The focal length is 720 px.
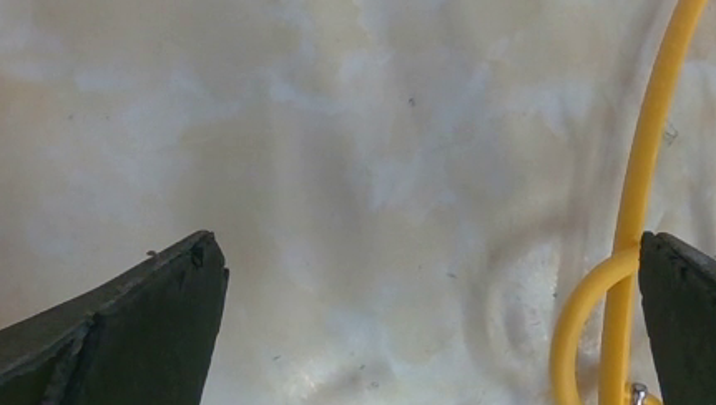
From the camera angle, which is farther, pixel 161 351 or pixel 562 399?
pixel 562 399

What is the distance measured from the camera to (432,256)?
205 millimetres

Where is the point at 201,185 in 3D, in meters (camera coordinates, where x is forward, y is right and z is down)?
(0.192, -0.040, -0.005)

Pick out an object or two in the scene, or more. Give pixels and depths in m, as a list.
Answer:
- desk [130,10]: 0.185 m

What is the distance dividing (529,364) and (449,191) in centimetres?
5.8

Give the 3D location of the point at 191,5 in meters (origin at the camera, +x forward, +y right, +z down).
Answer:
(0.187, -0.042, -0.051)

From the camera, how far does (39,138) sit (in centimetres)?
18.4

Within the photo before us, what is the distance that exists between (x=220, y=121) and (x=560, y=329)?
0.105 meters

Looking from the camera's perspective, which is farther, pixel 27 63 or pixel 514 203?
pixel 514 203

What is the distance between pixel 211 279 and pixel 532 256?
10.3 centimetres

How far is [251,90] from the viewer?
192 millimetres

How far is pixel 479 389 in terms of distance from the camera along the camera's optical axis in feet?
0.696

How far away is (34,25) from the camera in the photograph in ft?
0.594

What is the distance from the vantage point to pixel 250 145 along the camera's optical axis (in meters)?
0.193

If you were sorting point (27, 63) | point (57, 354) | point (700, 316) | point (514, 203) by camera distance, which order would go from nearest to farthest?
1. point (57, 354)
2. point (700, 316)
3. point (27, 63)
4. point (514, 203)

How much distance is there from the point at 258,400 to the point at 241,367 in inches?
0.41

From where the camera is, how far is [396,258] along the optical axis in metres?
0.204

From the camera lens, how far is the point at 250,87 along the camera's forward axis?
7.55 inches
